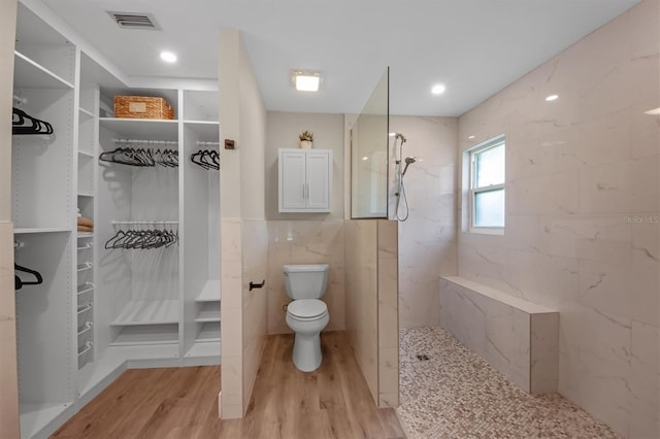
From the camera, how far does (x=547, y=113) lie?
1840 millimetres

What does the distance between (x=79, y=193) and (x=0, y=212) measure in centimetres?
93

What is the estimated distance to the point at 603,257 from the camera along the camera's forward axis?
58.5 inches

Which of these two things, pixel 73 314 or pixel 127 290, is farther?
pixel 127 290

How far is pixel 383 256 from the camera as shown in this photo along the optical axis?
1.67 meters

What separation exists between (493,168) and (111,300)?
3.80 meters

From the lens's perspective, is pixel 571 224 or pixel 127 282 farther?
pixel 127 282

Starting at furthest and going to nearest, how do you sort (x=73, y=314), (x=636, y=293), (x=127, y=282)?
(x=127, y=282) > (x=73, y=314) > (x=636, y=293)

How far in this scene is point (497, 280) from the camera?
90.0 inches

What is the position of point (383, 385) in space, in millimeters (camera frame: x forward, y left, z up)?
(1657, -358, -1122)

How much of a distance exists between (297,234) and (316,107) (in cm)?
140

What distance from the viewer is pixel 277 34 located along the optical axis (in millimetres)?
1581

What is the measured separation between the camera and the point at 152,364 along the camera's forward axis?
82.6 inches

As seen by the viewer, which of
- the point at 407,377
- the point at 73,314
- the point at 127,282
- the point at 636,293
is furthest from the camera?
the point at 127,282

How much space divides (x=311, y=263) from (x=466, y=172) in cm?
203

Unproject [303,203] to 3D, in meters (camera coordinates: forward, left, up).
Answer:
(2.62, 0.28, 0.17)

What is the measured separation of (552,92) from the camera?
180 centimetres

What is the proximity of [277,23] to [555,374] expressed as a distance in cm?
300

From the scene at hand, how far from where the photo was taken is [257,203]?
2.15 m

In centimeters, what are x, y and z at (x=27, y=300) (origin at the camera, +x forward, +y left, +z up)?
(155, 191, -51)

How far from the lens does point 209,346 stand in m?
2.24

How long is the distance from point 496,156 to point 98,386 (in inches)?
153

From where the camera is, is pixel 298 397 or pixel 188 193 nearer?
pixel 298 397
